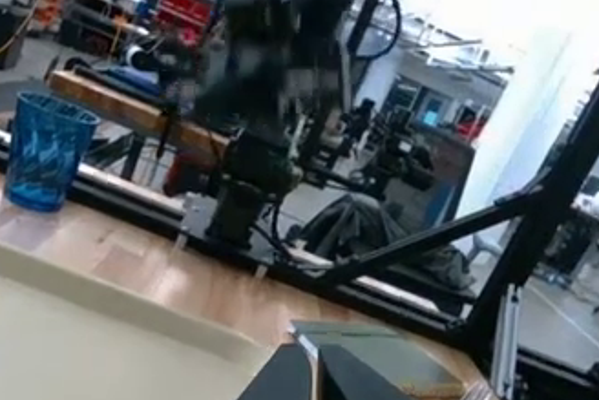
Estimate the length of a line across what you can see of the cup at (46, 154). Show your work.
Actual size ≈ 7.3 cm
Opposite edges: (11, 143), (76, 165)
Size in the image = sqrt((76 - 11)^2 + (165 - 143)^2) = 69 px
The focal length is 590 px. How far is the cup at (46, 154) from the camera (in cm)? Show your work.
Distance = focal length * actual size / size in the image = 590 * 7.3 / 69 = 62.4 cm
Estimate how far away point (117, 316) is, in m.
0.513
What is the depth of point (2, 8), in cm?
495.1
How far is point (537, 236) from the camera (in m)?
0.746
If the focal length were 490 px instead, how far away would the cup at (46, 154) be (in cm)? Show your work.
Distance = focal length * actual size / size in the image = 490 * 7.3 / 69 = 51.8 cm
